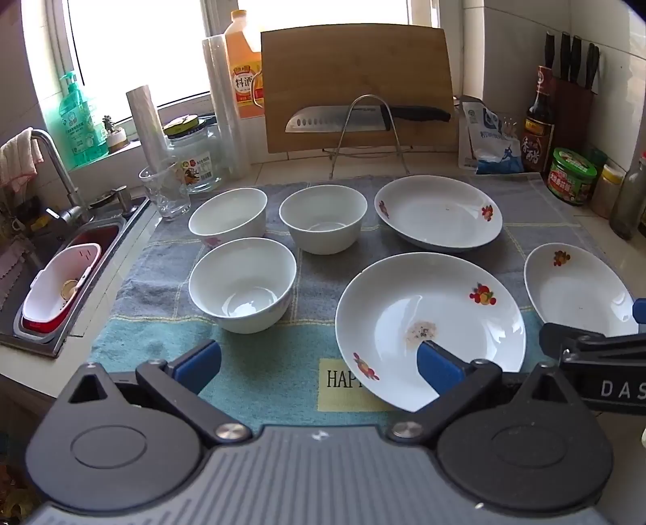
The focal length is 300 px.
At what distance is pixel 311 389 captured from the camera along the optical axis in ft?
0.834

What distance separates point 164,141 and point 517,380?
2.160 feet

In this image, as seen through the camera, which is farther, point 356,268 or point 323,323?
point 356,268

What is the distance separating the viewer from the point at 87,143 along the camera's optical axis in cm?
58.5

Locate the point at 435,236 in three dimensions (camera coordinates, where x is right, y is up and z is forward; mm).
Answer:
(155, 47, 383)

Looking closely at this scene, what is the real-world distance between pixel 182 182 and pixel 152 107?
0.663 ft

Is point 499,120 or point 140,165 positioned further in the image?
point 140,165

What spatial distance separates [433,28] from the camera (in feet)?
1.341

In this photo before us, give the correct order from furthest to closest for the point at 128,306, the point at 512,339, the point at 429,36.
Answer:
the point at 429,36 → the point at 128,306 → the point at 512,339

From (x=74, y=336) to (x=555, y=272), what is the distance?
66.9 centimetres

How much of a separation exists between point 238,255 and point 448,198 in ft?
1.067

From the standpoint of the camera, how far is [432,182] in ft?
1.453

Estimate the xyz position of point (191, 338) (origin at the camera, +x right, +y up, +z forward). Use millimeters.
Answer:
(-139, -73, 300)

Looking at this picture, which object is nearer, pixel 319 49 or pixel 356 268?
pixel 356 268

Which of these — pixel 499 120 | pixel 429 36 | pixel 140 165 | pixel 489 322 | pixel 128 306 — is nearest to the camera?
pixel 489 322

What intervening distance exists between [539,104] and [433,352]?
0.606 meters

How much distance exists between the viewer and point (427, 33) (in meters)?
0.415

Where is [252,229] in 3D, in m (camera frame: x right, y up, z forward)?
(-0.084, 0.051, 0.366)

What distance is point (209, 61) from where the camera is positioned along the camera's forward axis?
418mm

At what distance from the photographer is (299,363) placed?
0.275 m

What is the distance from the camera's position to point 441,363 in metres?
0.111

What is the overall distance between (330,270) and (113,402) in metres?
0.309

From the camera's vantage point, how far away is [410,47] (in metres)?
0.431
